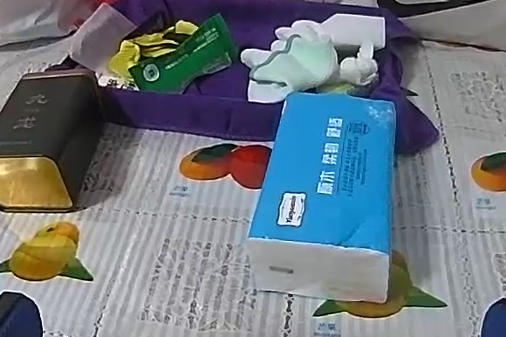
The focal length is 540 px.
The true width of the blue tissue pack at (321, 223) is 8.4 cm.
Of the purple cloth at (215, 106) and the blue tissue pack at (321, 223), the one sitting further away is the purple cloth.
